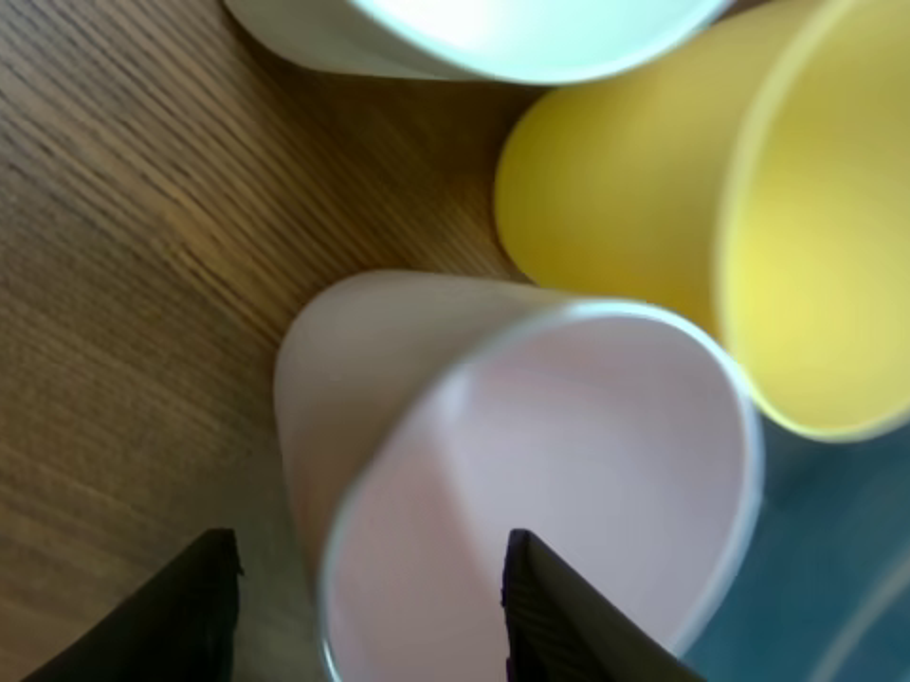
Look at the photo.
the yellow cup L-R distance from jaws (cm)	right 5
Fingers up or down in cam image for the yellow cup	up
